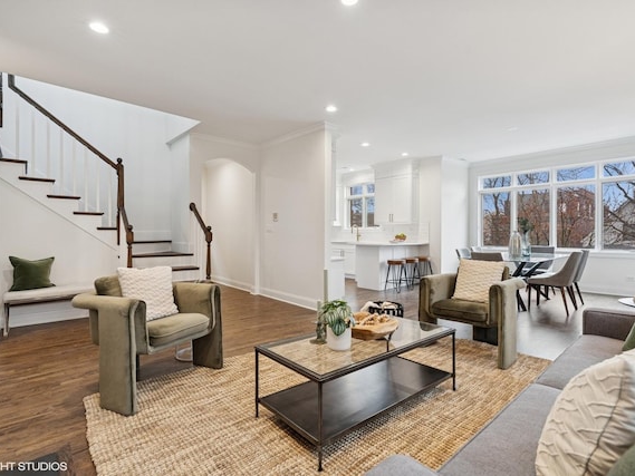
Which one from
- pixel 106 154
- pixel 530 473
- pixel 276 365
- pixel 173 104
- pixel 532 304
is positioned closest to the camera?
pixel 530 473

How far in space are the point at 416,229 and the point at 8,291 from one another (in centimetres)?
680

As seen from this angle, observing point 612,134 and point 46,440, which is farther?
point 612,134

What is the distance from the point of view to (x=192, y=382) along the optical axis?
8.81 feet

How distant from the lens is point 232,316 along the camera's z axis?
4.77 meters

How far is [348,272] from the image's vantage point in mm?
8661

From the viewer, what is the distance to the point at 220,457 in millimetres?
1805

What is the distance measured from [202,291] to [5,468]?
1451mm

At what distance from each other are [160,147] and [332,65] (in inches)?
187

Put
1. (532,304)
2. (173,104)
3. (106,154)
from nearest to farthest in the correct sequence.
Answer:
1. (173,104)
2. (532,304)
3. (106,154)

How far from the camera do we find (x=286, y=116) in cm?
475

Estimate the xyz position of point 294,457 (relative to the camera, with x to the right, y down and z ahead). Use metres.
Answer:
(-0.12, 1.11, 1.79)

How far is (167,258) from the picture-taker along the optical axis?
558cm

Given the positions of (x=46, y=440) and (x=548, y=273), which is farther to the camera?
(x=548, y=273)

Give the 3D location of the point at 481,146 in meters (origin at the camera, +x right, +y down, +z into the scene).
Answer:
(3.04, -1.69, 6.38)

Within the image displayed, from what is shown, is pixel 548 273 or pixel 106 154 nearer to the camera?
pixel 548 273

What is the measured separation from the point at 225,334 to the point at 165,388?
1.32m

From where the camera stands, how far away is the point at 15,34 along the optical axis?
2.87m

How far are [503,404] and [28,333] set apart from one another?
4.70 metres

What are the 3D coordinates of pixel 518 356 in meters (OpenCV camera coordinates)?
(1.83, 1.07, 3.12)

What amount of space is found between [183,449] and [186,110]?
4.05 m

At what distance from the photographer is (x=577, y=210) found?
21.4 feet

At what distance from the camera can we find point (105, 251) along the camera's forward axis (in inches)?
197
